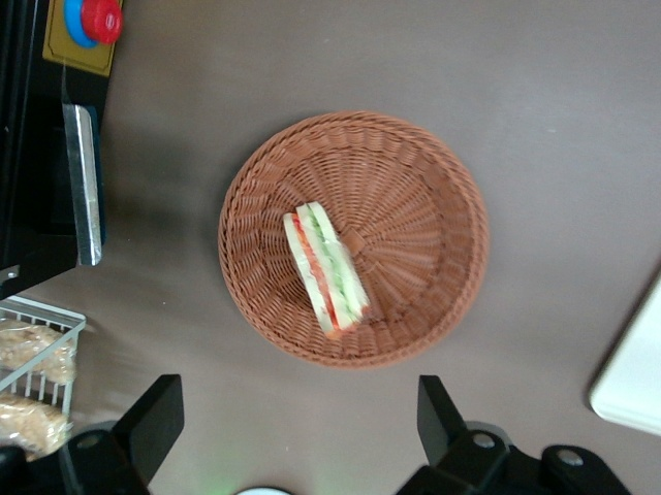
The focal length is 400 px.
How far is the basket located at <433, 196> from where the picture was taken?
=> 45.4 cm
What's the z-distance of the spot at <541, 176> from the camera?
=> 45.6 cm
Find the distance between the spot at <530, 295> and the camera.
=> 50.0 cm
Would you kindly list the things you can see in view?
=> I can see a round basket holding a sandwich, a white wire rack with clear-bagged items, a black object with a metal handle, a red and blue button on a yellow plate, part of a white object on the right, and black gripper fingers.
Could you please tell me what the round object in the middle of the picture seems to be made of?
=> It seems to be made of woven wicker.
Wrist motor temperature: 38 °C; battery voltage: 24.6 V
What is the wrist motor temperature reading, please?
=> 38 °C
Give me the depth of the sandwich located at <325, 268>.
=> 41.1 cm
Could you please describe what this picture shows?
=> The picture shows a view from above of a wrapped sandwich in a brown round basket on a grey surface, with a white wire rack and a black object at the left and black gripper fingers at the bottom.
